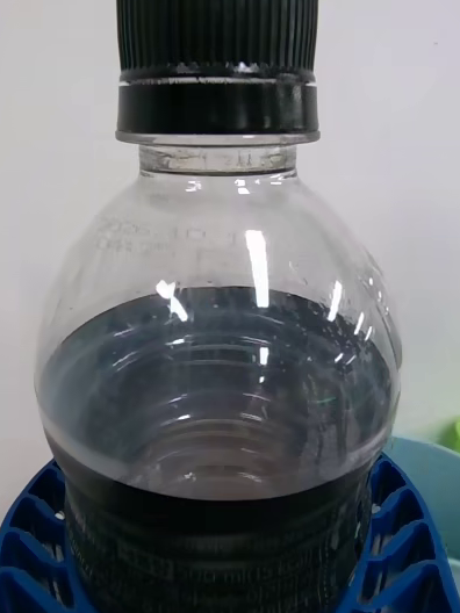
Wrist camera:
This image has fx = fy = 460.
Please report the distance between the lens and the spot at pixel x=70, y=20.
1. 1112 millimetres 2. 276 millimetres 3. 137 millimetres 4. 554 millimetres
2

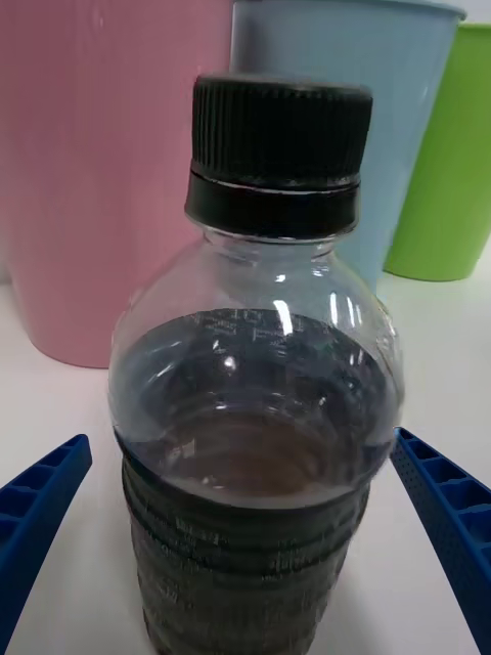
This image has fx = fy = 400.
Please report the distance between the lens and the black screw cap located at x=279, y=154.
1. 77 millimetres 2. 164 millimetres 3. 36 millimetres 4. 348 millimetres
1

